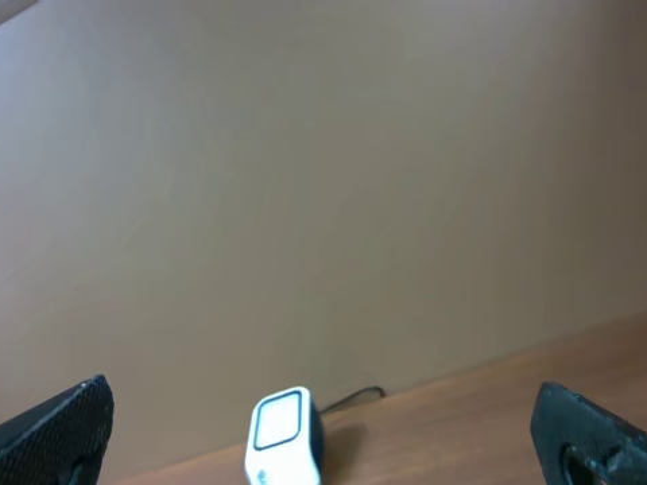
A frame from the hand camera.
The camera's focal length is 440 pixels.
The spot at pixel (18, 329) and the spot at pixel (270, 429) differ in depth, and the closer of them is the spot at pixel (270, 429).
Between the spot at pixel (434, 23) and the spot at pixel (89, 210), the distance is 55.6 cm.
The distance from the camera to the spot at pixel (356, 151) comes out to 59.1 cm.
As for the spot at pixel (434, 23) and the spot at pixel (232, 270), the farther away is the spot at pixel (232, 270).
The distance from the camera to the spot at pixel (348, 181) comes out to 60.1 cm.
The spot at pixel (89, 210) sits 66.3 cm from the camera.
